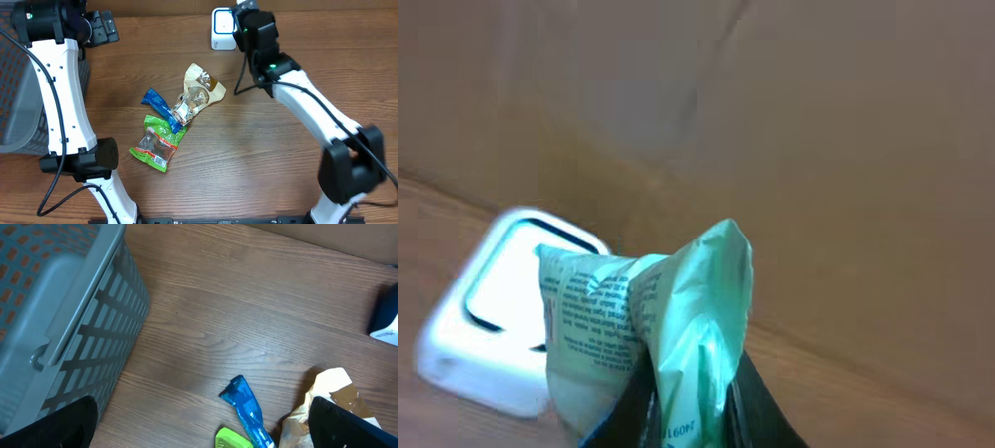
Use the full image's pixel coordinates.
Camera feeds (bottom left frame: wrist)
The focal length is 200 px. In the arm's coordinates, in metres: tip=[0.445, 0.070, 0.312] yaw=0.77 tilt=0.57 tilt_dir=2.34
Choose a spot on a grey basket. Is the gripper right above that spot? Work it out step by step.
Grey basket: pixel (56, 317)
Spot straight below the gripper: (198, 371)
Gap right in the image ≈ -0.103 m
Gap up in the image ≈ 0.052 m
Image right, in the arm's axes = (cos(yaw), sin(yaw)) = (cos(0.77), sin(0.77)) = (0.718, 0.696)
Image up, in the arm's axes = (-sin(yaw), cos(yaw)) = (-0.696, 0.718)
Move = gap right · image right + gap up · image up = -0.103 · (0.718, 0.696) + 0.052 · (-0.696, 0.718) = (-0.110, -0.034) m
Target = tip + move = (0.445, 0.070) + (-0.110, -0.034) = (0.335, 0.036) m
Distance to move = √((-0.110)² + (-0.034)²) = 0.115 m
Lined up (within 0.02 m)? 0.115 ≥ 0.02, so no
